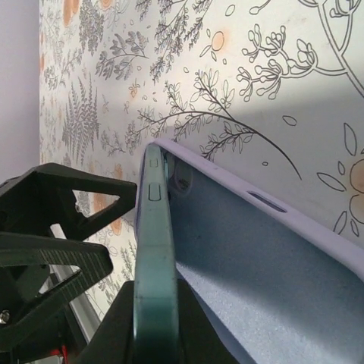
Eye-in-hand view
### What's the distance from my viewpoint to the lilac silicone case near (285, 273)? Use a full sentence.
Along the camera's viewing axis, the lilac silicone case near (285, 273) is 4.9 inches out.

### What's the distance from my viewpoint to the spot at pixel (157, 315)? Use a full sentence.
Along the camera's viewing axis, the spot at pixel (157, 315) is 2.7 inches out.

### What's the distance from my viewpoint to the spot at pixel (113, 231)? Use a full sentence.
Along the camera's viewing axis, the spot at pixel (113, 231) is 11.2 inches out.

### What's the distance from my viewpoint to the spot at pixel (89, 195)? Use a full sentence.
Along the camera's viewing axis, the spot at pixel (89, 195) is 13.2 inches out.

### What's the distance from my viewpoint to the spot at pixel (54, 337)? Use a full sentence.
Along the camera's viewing axis, the spot at pixel (54, 337) is 15.4 inches out.

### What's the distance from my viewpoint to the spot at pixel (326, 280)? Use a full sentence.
Along the camera's viewing axis, the spot at pixel (326, 280) is 4.4 inches out.

